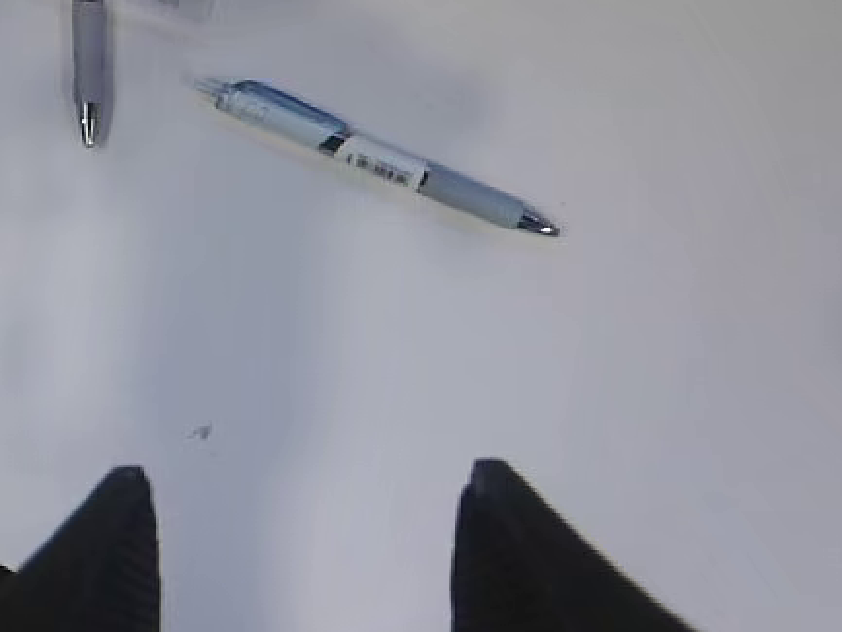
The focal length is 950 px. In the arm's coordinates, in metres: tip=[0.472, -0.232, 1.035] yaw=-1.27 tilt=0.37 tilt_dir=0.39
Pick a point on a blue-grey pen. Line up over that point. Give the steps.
Blue-grey pen: pixel (253, 102)
Where the gripper would land: (308, 319)
Error right in the picture ≈ -0.020 m
Error up in the picture ≈ 0.082 m
Picture right, in the arm's axes = (cos(yaw), sin(yaw)) = (cos(-1.27), sin(-1.27)) = (0.296, -0.955)
Picture up, in the arm's axes = (-sin(yaw), cos(yaw)) = (0.955, 0.296)
Move = error right × picture right + error up × picture up = -0.020 × (0.296, -0.955) + 0.082 × (0.955, 0.296) = (0.072, 0.043) m
Goal = tip + move = (0.472, -0.232) + (0.072, 0.043) = (0.544, -0.189) m
Distance to move = √(0.072² + 0.043²) = 0.084 m
Already lined up (within 0.02 m)? 0.084 ≥ 0.02, so no
